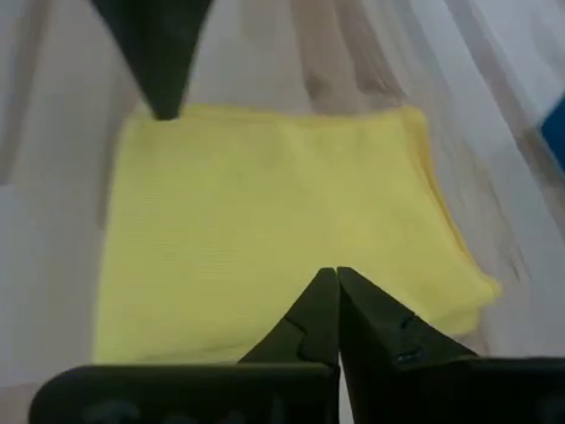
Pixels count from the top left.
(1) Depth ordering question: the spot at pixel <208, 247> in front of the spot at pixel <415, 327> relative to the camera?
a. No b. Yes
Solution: a
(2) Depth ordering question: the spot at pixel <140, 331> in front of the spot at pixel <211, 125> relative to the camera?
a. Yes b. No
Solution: a
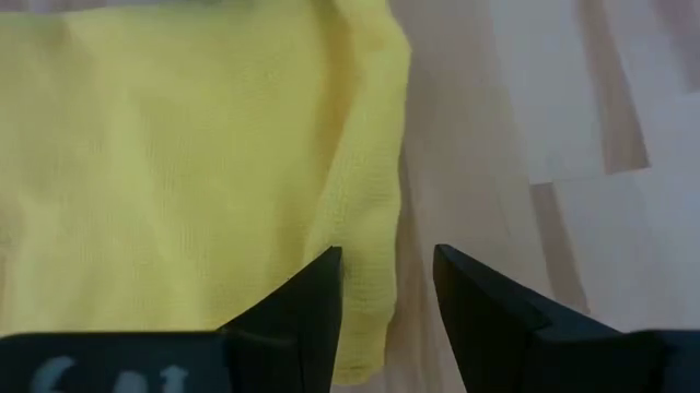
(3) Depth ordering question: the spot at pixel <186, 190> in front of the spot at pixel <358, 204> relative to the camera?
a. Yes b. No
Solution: b
